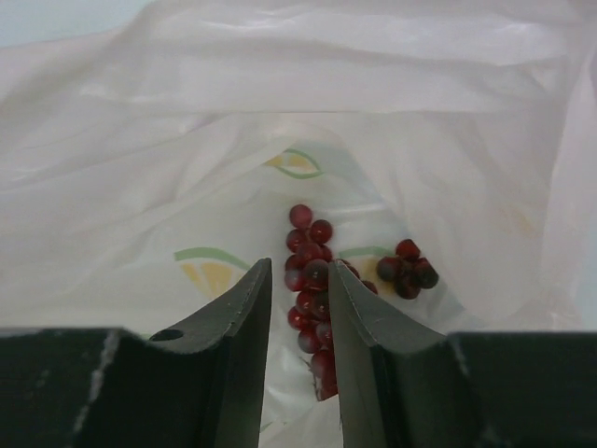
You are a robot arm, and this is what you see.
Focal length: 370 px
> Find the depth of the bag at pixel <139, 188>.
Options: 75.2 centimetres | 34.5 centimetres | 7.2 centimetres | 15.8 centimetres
34.5 centimetres
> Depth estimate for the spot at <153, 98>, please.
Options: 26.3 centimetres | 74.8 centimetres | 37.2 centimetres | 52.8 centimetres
37.2 centimetres
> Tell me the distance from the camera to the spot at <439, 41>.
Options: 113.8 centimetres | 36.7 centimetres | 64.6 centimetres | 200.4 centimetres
36.7 centimetres
